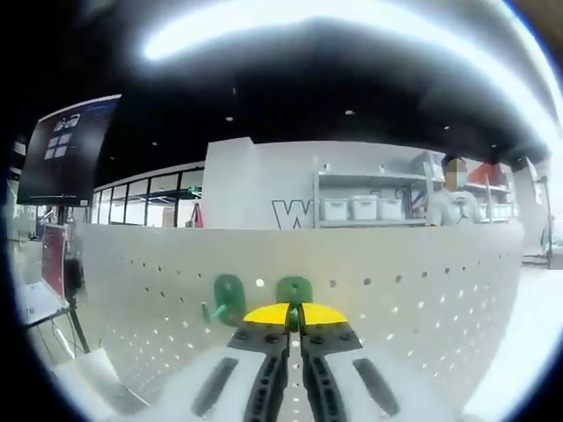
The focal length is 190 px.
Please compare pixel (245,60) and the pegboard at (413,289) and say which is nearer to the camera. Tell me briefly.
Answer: The pegboard at (413,289), it seems.
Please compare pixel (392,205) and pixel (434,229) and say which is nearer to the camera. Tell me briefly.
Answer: Pixel (434,229), it seems.
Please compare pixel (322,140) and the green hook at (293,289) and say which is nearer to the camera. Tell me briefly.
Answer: The green hook at (293,289), it seems.
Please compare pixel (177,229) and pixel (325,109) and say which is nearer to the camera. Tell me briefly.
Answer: Pixel (177,229), it seems.
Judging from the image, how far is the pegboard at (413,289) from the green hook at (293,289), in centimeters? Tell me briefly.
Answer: 9.5 centimetres or so.
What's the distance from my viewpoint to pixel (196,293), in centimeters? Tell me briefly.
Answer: About 13.0 centimetres from the camera.
